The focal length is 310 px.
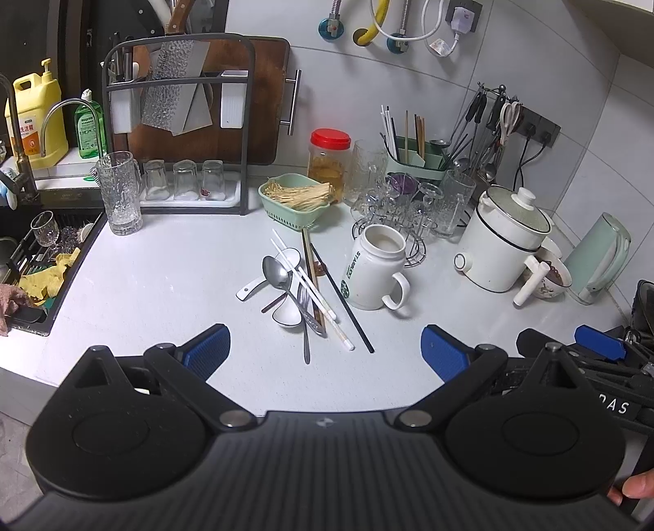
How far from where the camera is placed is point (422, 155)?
676 millimetres

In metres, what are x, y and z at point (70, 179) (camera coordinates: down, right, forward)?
(-0.226, -0.740, 0.634)

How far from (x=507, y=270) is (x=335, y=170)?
1.430ft

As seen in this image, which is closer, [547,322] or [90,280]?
[90,280]

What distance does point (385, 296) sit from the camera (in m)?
0.485

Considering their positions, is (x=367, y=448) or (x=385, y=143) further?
(x=385, y=143)

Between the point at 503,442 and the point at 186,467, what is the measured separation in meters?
0.062

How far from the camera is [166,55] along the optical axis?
1.285 feet

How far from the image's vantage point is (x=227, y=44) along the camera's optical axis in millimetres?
507

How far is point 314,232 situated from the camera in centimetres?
64.0

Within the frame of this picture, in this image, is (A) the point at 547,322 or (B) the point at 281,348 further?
(A) the point at 547,322

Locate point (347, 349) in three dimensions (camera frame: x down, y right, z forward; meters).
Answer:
(0.136, 0.031, 0.443)

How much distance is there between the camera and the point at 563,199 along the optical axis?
0.930m

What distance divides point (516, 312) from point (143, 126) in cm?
91.4

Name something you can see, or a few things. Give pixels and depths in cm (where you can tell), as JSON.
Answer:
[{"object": "wire glass rack", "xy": [395, 221]}, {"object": "metal spoon", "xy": [277, 270], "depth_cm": 50.9}, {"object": "kettle", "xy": [601, 257]}, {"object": "sink", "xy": [37, 262]}, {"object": "green utensil holder", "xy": [417, 163], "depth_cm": 69.3}, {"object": "white electric pot", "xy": [505, 241], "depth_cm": 52.0}]

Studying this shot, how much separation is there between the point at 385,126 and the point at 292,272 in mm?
375

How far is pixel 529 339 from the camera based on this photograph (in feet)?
0.557

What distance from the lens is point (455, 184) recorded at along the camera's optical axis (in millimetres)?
628
